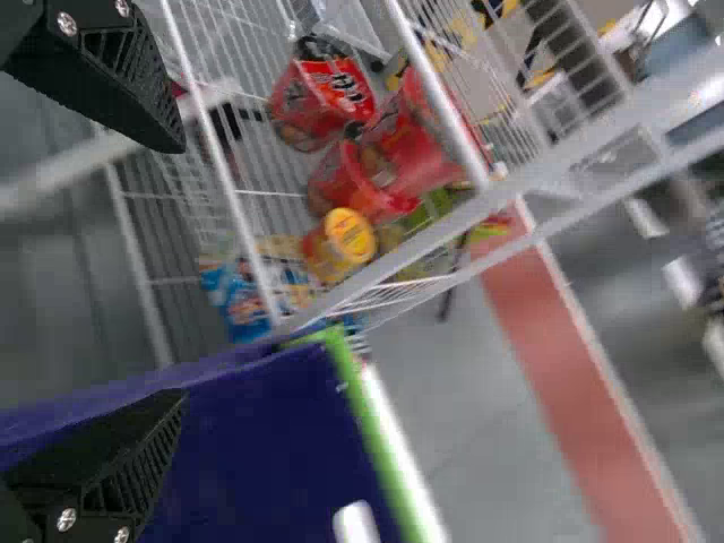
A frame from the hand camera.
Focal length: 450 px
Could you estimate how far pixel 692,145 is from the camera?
43.0 cm.
